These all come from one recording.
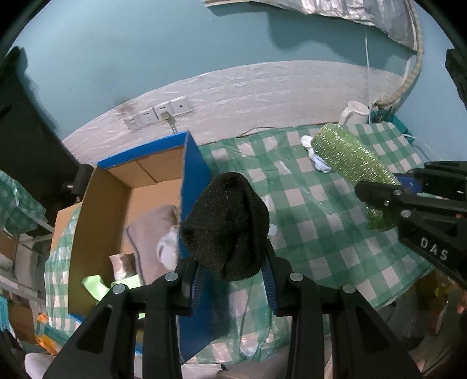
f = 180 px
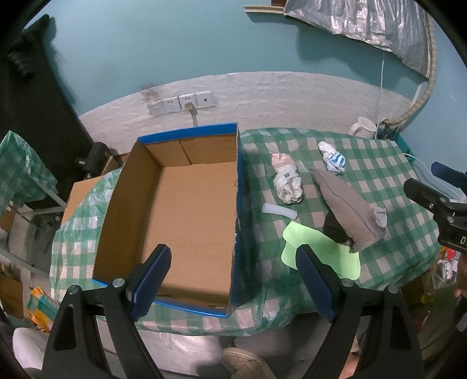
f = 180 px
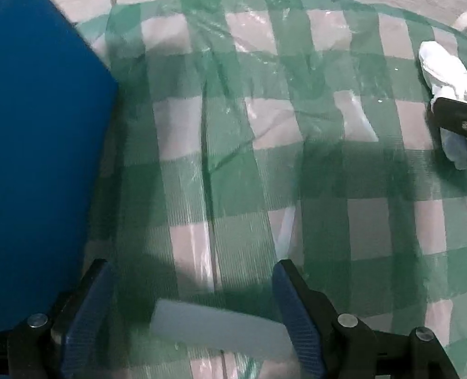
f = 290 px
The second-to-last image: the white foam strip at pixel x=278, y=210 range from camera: 33.7 centimeters
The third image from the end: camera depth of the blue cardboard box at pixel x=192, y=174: 24.4 centimeters
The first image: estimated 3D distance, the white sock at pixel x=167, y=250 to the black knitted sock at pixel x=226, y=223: 15.3 centimeters
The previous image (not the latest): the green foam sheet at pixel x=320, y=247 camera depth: 29.6 centimeters
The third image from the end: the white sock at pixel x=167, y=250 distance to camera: 20.4 centimeters
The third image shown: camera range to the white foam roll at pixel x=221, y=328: 12.6 centimeters
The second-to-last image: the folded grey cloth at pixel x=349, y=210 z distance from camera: 27.1 centimeters
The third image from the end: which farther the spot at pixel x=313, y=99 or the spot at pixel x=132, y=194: the spot at pixel x=313, y=99
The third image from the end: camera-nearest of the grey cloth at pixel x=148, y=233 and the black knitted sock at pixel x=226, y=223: the black knitted sock
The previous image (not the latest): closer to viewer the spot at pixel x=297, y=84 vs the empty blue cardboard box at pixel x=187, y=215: the empty blue cardboard box at pixel x=187, y=215
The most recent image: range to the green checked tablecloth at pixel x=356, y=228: 15.6 centimeters
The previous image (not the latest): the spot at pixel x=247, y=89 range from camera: 73.4 centimeters
